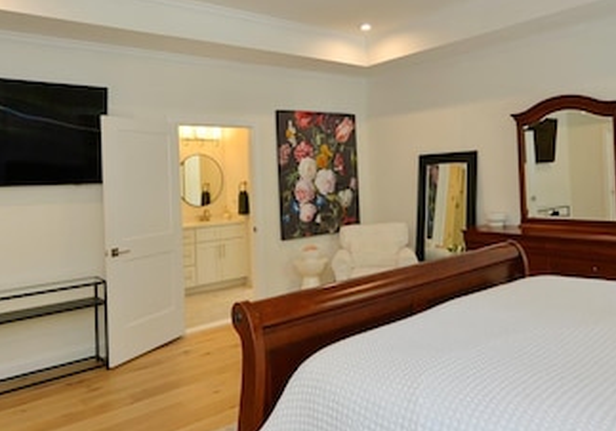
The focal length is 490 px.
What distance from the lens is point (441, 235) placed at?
495 cm

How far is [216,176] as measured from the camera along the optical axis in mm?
6835

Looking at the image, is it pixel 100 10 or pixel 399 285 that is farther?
pixel 100 10

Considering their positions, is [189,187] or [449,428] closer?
[449,428]

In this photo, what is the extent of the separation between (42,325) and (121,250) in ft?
2.58

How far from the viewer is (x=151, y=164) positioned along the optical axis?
4.15 meters

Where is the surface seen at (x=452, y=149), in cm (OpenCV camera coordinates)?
(144, -66, 487)

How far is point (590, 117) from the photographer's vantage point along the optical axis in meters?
3.84

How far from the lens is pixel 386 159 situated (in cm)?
558

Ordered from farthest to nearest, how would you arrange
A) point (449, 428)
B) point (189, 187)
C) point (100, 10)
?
point (189, 187)
point (100, 10)
point (449, 428)

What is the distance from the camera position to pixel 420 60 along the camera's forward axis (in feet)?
15.9

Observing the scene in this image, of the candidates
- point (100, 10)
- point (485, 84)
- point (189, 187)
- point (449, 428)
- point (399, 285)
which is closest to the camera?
point (449, 428)

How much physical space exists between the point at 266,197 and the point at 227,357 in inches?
66.5

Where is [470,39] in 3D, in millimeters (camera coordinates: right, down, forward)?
(1365, -1485, 4103)

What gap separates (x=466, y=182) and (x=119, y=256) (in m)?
3.19

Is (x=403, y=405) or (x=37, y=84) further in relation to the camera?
(x=37, y=84)

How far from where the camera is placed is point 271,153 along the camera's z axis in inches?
197

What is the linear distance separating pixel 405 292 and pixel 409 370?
748 mm

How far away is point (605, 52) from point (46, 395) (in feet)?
15.5

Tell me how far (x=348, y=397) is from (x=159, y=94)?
3586 millimetres

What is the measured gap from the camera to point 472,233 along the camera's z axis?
4.34 m

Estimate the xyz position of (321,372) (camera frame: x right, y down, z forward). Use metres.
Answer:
(0.04, 0.48, 1.51)

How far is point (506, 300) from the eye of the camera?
2136 mm
